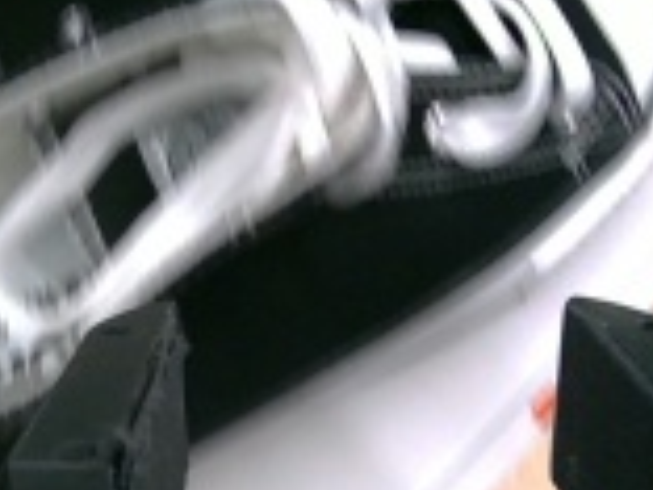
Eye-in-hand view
point (374, 454) z-depth ... 20.2 cm
point (295, 316) depth estimate ... 20.0 cm
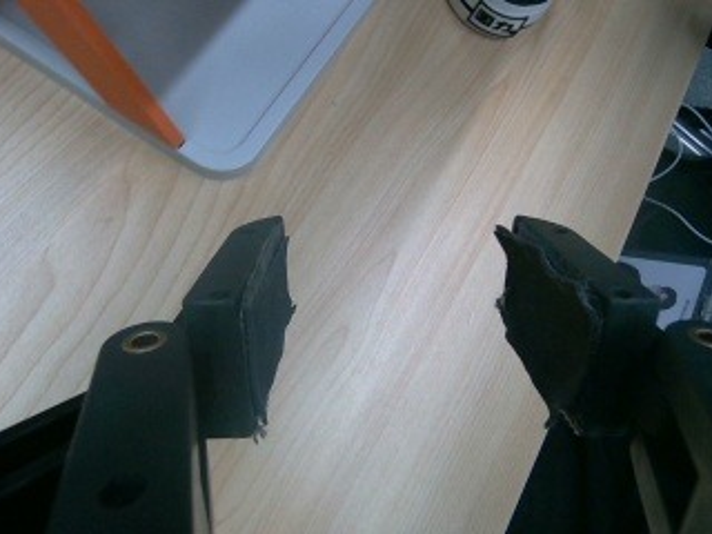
point (67, 192) z-depth ... 22.4 cm
point (481, 23) depth estimate ... 30.2 cm
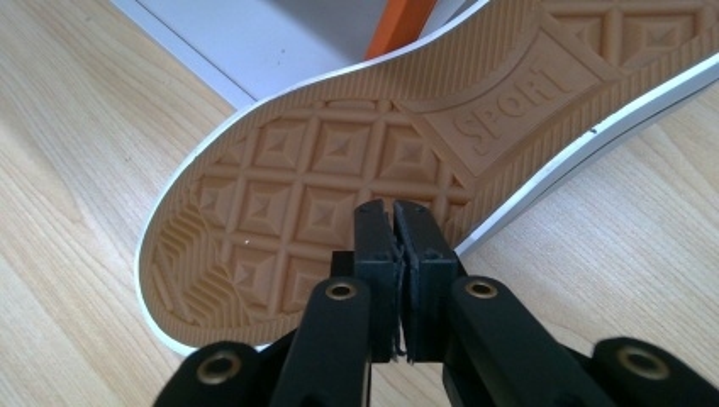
point (95, 234) z-depth ... 18.4 cm
point (680, 262) depth estimate ... 16.7 cm
